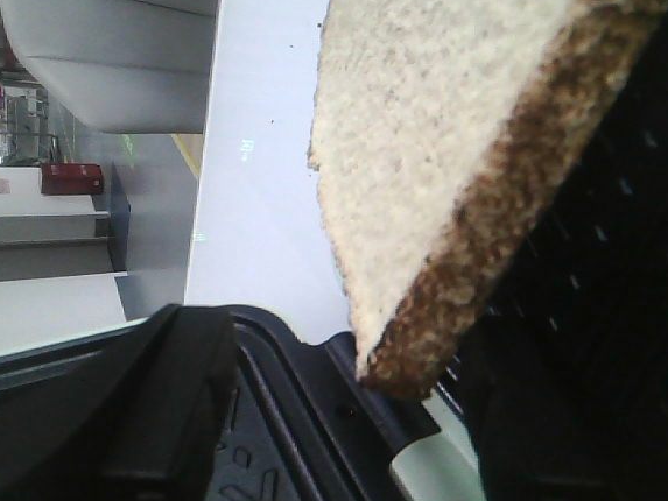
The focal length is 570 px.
The z-distance from the camera to the surface at (476, 444) is 10.3 centimetres.
Seen from the camera, of the surface at (525, 389) and the surface at (627, 294) the further one is the surface at (627, 294).
The camera depth at the surface at (162, 62) is 119.0 centimetres.
The z-distance from the camera to the surface at (366, 331) is 10.6 centimetres.
The surface at (384, 91) is at a depth of 12.8 centimetres.
The camera depth at the surface at (616, 396) is 13.2 centimetres.
